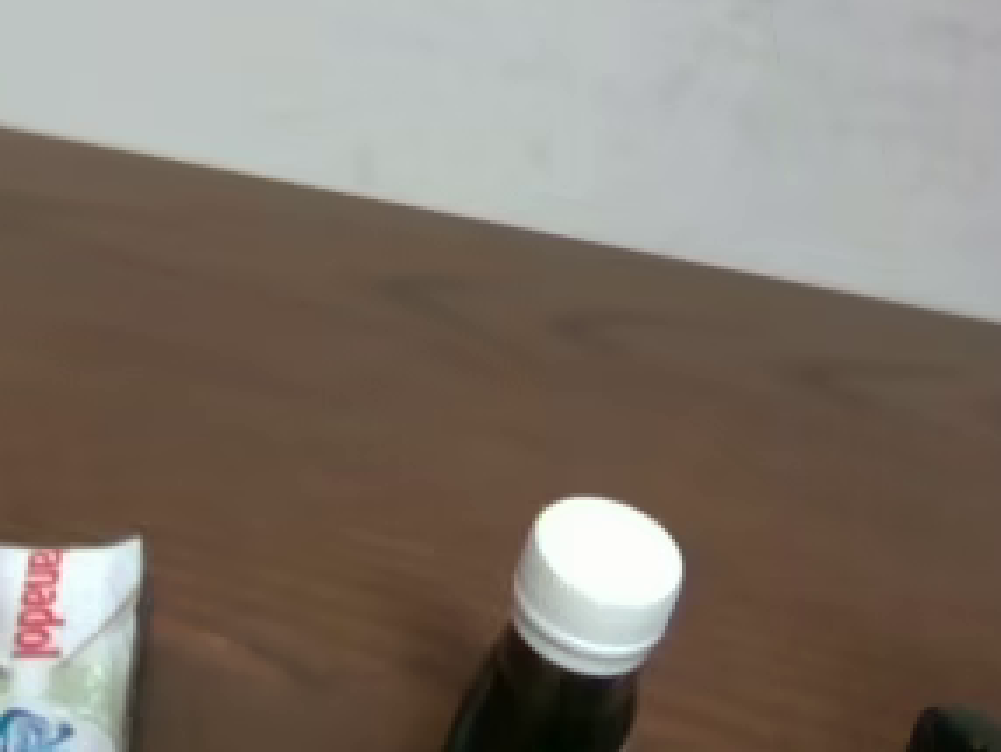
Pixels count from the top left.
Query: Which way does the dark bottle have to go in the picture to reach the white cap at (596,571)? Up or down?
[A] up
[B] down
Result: A
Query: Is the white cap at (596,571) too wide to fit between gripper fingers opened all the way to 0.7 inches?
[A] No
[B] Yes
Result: B
